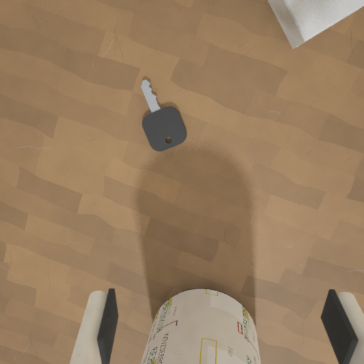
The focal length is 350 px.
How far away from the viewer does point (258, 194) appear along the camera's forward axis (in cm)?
22.5

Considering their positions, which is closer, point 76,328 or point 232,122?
point 232,122

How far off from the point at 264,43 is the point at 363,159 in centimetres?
9.2

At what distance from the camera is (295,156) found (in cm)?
21.7

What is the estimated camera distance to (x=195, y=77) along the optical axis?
213 mm

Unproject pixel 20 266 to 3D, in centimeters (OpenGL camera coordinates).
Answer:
(-11.9, -6.2, -25.8)

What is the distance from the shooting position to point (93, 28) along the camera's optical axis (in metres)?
0.213

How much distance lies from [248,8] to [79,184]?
15.2 cm

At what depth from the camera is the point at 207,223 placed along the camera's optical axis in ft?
0.768

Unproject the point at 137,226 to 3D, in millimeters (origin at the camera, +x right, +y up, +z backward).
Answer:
(-31, -31, -240)

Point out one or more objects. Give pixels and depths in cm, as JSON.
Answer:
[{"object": "key", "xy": [162, 123], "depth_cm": 21.9}]

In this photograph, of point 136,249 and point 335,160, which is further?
point 136,249

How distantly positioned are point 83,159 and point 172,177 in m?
0.061

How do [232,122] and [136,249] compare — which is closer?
[232,122]

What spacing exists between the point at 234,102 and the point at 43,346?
23.3cm

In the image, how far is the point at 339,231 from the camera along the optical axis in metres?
0.225

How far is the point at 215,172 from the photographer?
225 mm

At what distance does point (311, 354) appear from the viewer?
248 millimetres
